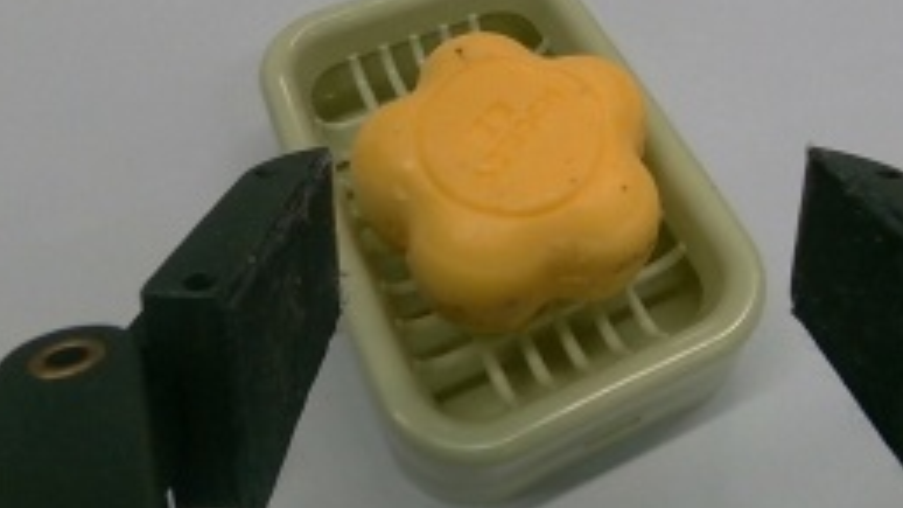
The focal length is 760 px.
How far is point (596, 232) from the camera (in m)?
0.14
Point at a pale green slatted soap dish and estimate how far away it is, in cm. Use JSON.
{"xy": [708, 317], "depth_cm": 15.2}
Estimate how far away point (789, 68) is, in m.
0.23
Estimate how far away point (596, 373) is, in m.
0.15
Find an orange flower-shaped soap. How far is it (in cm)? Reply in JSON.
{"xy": [509, 173], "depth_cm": 14.6}
